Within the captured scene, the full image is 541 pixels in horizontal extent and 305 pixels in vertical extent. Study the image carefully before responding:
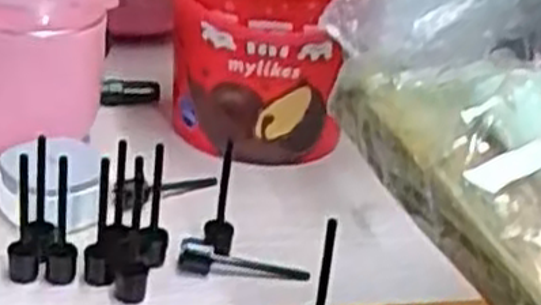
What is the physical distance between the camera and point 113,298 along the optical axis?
44.0 cm

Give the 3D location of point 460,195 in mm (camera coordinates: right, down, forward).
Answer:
(55, 12, 284)

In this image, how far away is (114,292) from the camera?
43.5 centimetres

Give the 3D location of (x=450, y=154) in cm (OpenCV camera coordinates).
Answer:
(5.5, 0.1, 29.8)

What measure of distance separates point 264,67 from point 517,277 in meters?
0.297

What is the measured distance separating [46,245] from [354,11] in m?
0.191

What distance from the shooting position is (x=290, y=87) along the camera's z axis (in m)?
0.539

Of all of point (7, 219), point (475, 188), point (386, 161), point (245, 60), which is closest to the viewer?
point (475, 188)

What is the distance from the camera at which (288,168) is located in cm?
57.9

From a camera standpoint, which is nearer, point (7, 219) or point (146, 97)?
point (7, 219)

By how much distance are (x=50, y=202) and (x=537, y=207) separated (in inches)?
10.56

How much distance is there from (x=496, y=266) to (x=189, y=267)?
22.5 cm

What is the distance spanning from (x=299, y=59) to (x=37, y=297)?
194 millimetres

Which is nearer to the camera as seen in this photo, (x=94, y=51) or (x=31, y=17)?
(x=31, y=17)

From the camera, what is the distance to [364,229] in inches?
20.48

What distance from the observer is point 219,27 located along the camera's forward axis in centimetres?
53.3

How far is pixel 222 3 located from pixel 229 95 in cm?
5.6

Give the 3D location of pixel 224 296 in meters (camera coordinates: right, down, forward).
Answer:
(-0.022, 0.067, 0.455)

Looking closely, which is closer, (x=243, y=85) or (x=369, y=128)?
(x=369, y=128)

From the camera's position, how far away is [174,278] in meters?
0.464

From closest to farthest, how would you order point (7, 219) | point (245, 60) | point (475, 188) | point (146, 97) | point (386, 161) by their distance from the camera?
point (475, 188)
point (386, 161)
point (7, 219)
point (245, 60)
point (146, 97)

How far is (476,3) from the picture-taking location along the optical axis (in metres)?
0.520

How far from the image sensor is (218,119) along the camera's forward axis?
548 millimetres
